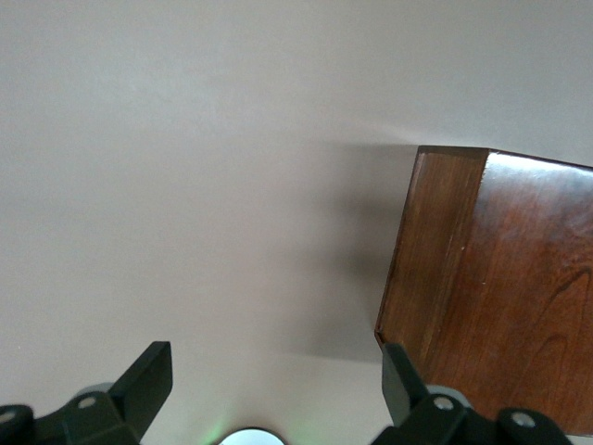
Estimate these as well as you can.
**Question:** How far from the camera would you say point (397, 185) is? Reply in plain English.
**Answer:** It's roughly 606 millimeters from the lens.

**Question:** How far from the camera would you say point (355, 407) is? Reply in plain English.
**Answer:** It's roughly 701 millimeters from the lens.

**Question:** How far from the camera would you say point (545, 298) is? Reply in plain English.
**Answer:** It's roughly 429 millimeters from the lens.

**Question:** How far from the camera would you say point (297, 364) is? Reply in plain English.
**Answer:** It's roughly 675 millimeters from the lens.

**Question:** How far from the camera would you say point (345, 194) is? Reply in plain English.
**Answer:** It's roughly 606 millimeters from the lens.

**Question:** How far from the camera would you say point (37, 287) is? Reply in plain English.
**Answer:** It's roughly 619 millimeters from the lens.

**Question:** what depth is point (265, 348) at
Reply in plain English.
**Answer:** It's about 665 millimeters away.

**Question:** Report the point-to-point distance between point (545, 298) and point (355, 407). Reply in plain English.
**Answer:** roughly 426 millimeters

